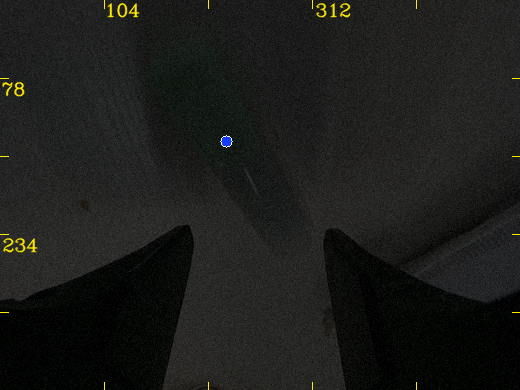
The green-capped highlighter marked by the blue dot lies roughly 4.4 cm from the fingertips.
